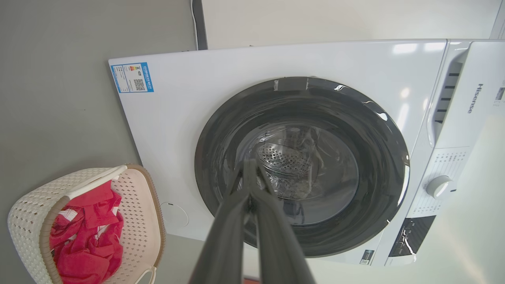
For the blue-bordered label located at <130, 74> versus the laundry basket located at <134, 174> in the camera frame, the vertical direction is up.
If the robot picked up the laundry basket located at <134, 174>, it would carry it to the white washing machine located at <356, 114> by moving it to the right in the frame.
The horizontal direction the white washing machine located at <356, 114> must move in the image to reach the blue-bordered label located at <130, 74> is left.
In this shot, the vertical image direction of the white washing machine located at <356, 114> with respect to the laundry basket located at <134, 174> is up.
